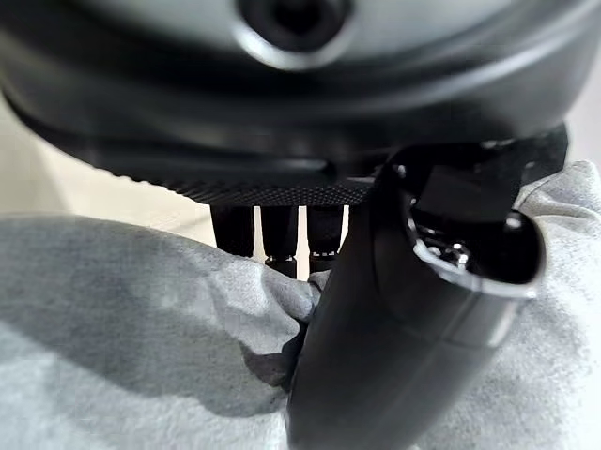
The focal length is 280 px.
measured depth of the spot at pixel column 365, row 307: 3.1in
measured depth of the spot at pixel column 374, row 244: 2.9in
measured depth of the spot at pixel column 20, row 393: 3.3in
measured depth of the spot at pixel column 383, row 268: 2.9in
